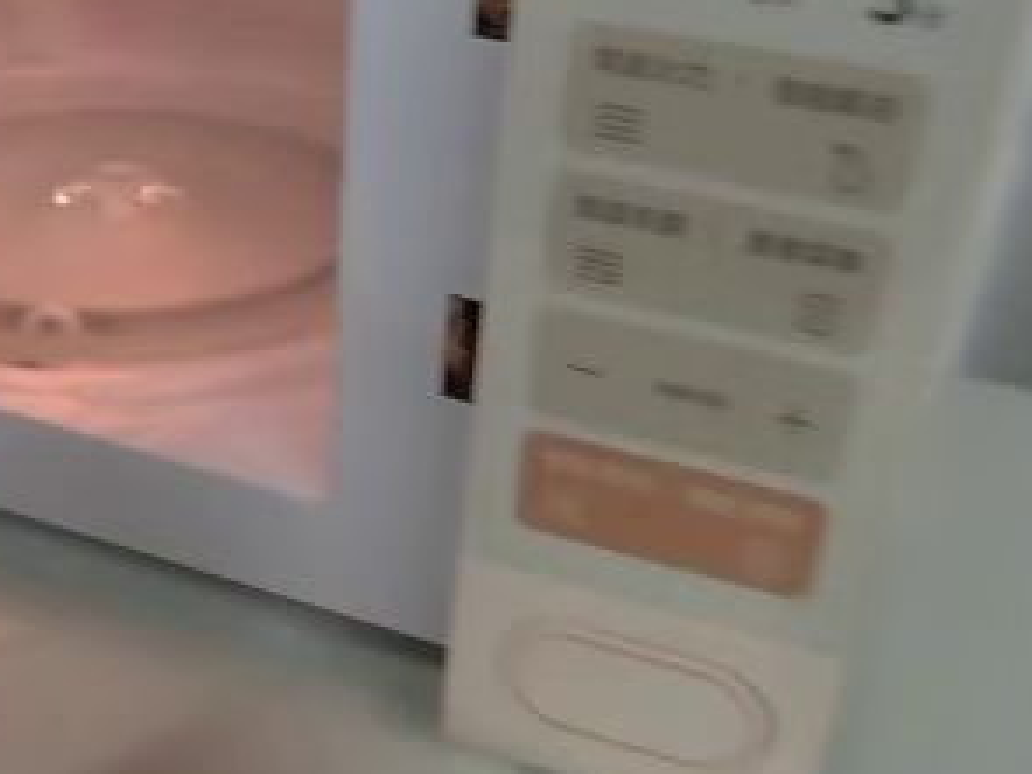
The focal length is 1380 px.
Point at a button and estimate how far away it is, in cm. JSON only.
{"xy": [638, 695], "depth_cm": 28.7}
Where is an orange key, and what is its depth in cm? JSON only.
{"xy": [669, 516], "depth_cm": 26.4}
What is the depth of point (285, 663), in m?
0.35
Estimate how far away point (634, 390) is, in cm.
25.5
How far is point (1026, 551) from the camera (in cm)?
41.8
